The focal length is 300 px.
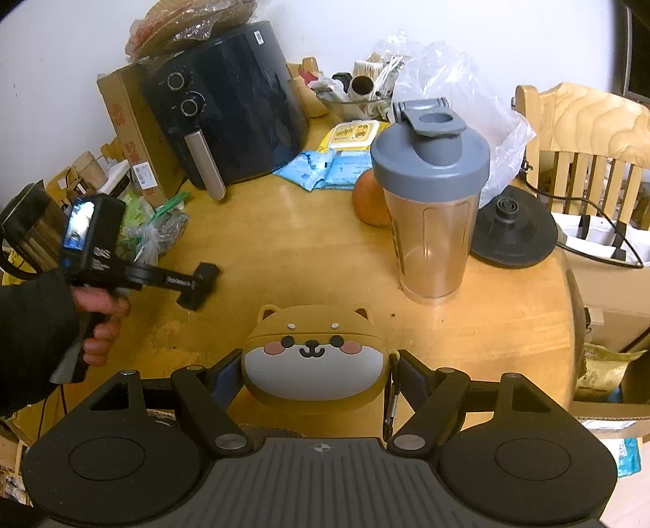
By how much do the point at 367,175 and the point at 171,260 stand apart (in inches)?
13.90

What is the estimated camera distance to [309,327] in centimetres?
12.1

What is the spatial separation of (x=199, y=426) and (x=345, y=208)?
408 millimetres

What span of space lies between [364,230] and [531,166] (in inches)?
11.15

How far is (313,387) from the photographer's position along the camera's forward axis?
109mm

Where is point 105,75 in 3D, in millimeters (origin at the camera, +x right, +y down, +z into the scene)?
(-385, -369, 345)

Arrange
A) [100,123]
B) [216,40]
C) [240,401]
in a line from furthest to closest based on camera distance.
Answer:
[100,123], [216,40], [240,401]

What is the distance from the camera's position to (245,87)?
1.364ft

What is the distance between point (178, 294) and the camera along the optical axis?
42.6 cm

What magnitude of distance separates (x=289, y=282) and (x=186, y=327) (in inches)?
6.11

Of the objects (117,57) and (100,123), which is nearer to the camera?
(117,57)

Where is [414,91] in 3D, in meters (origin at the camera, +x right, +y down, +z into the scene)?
(0.123, -0.249, 0.330)

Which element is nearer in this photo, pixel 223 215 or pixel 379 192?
pixel 379 192

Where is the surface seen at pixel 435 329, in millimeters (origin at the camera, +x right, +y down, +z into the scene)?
(118, 48, 295)

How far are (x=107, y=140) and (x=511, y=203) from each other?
1239mm

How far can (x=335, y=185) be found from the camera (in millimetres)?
462

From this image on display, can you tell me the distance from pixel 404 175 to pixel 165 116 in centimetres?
47.8

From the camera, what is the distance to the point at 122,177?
0.516 m

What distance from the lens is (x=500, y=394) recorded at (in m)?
0.073

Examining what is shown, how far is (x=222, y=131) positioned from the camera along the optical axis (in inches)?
18.20

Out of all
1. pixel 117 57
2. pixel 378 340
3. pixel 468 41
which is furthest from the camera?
pixel 117 57

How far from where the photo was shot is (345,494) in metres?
0.043

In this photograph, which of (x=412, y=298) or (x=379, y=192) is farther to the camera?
(x=379, y=192)
